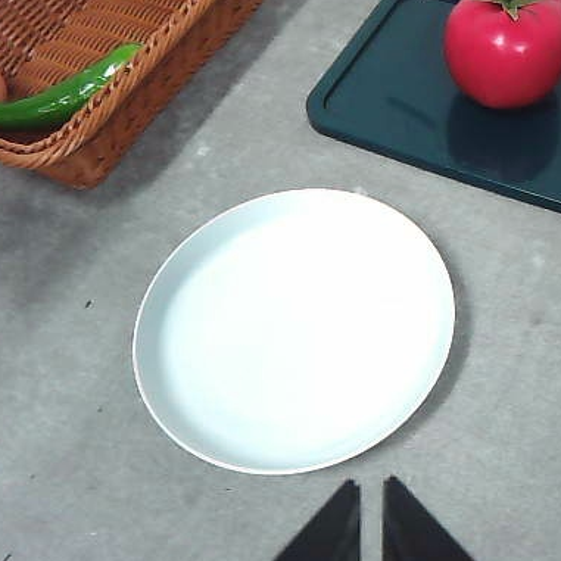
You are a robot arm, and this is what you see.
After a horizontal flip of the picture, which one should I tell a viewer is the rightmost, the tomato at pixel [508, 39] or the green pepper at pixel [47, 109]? the green pepper
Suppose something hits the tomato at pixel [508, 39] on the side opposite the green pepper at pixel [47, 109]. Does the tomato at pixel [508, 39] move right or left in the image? left
